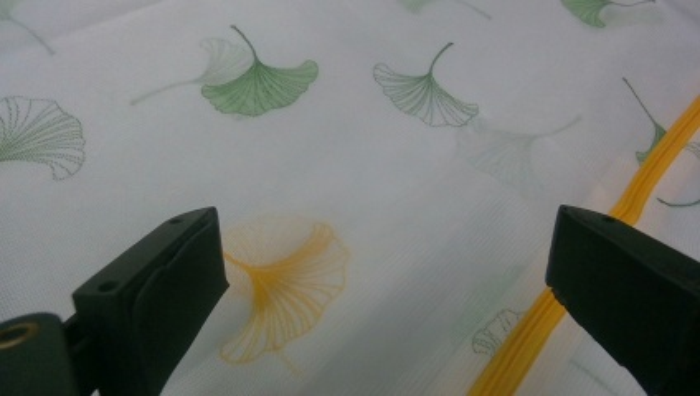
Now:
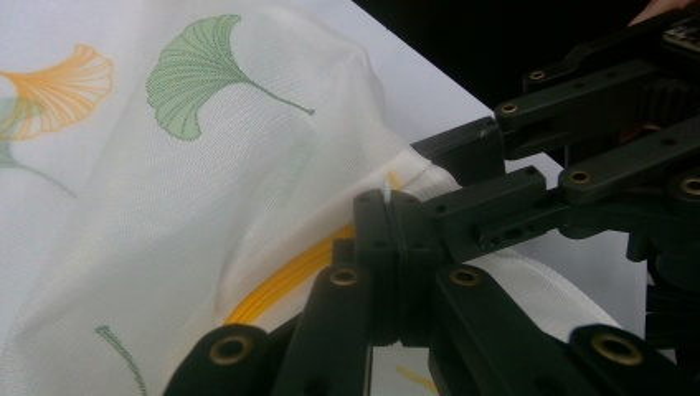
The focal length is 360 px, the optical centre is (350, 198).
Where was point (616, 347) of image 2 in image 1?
on the gripper
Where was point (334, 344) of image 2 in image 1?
on the gripper
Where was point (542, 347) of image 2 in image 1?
on the gripper
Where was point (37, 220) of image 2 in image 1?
[464, 32]
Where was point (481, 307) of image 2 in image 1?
on the gripper
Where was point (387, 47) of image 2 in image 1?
out of view
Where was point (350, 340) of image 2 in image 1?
on the gripper
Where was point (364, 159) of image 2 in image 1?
out of view
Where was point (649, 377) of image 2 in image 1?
on the gripper
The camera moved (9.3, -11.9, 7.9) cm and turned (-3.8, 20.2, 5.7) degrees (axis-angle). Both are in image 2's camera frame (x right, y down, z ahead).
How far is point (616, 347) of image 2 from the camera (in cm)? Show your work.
In image 1: it moves with the camera, so can't triangulate
Depth by eye: about 5.7 cm
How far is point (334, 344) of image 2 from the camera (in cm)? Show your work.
In image 1: it moves with the camera, so can't triangulate
Depth by eye: about 5.6 cm
